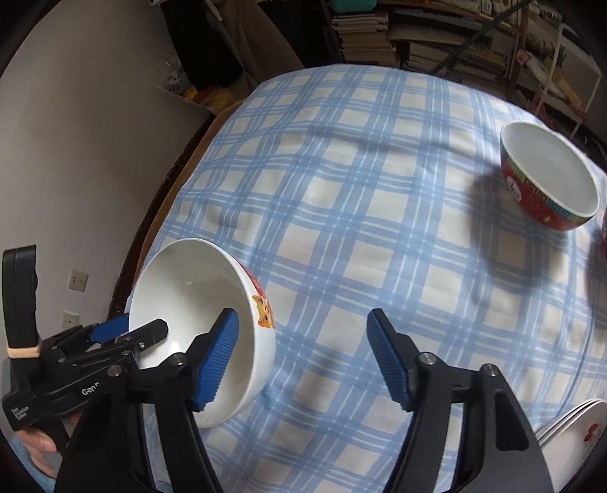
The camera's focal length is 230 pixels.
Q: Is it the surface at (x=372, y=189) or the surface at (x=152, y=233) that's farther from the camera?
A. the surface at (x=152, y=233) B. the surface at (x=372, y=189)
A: A. the surface at (x=152, y=233)
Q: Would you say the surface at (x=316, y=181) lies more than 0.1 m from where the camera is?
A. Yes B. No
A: A. Yes
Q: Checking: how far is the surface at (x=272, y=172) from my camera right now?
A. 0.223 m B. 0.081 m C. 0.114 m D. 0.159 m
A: A. 0.223 m
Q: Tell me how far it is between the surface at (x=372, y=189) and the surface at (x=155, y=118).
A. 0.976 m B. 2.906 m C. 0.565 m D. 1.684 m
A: A. 0.976 m
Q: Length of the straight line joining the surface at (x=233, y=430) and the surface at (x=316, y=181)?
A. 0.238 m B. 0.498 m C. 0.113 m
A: A. 0.238 m
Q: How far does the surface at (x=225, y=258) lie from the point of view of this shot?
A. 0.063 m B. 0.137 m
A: B. 0.137 m
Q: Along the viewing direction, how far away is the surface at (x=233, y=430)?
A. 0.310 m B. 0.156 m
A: B. 0.156 m
